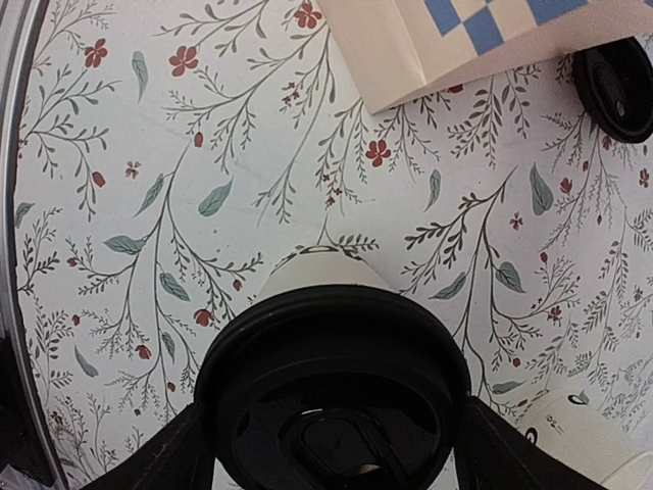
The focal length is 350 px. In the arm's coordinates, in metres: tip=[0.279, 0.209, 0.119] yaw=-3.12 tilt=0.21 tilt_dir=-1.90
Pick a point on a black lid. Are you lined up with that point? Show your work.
Black lid: pixel (334, 387)
Where the gripper would land: (332, 420)
Error right in the picture ~ -0.001 m
Error up in the picture ~ 0.021 m
Picture right, in the arm's axes = (cos(yaw), sin(yaw)) = (cos(-3.12), sin(-3.12)) = (-1.000, -0.022)
Picture up, in the arm's axes = (-sin(yaw), cos(yaw)) = (0.022, -1.000)
Move = error right * picture right + error up * picture up = -0.001 * (-1.000, -0.022) + 0.021 * (0.022, -1.000) = (0.001, -0.021) m
Goal = tip + move = (0.279, 0.209) + (0.001, -0.021) = (0.280, 0.188) m
Length of the move = sqrt(0.001**2 + (-0.021)**2) = 0.021 m
Lined up (within 0.02 m)? 0.021 >= 0.02, so no
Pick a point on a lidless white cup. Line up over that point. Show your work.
Lidless white cup: pixel (561, 424)
Where the gripper would land: (332, 420)
Error right in the picture ~ 0.184 m
Error up in the picture ~ -0.120 m
Picture right, in the arm's axes = (cos(yaw), sin(yaw)) = (cos(-3.12), sin(-3.12)) = (-1.000, -0.022)
Picture up, in the arm's axes = (-sin(yaw), cos(yaw)) = (0.022, -1.000)
Move = error right * picture right + error up * picture up = 0.184 * (-1.000, -0.022) + (-0.120) * (0.022, -1.000) = (-0.187, 0.116) m
Goal = tip + move = (0.279, 0.209) + (-0.187, 0.116) = (0.092, 0.325) m
Length of the move = sqrt((-0.187)**2 + 0.116**2) = 0.220 m
Lined up before moving (within 0.02 m)? 0.220 >= 0.02, so no
